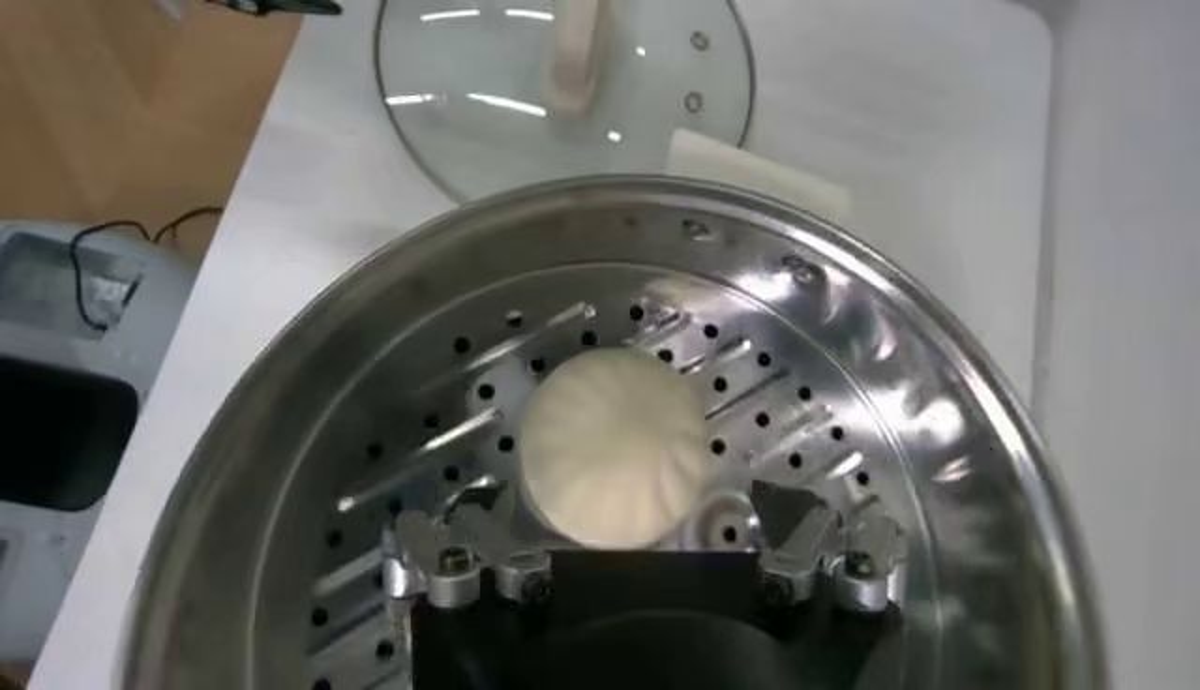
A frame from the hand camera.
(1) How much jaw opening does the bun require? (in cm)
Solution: 7.2
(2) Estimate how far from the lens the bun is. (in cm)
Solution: 21.6
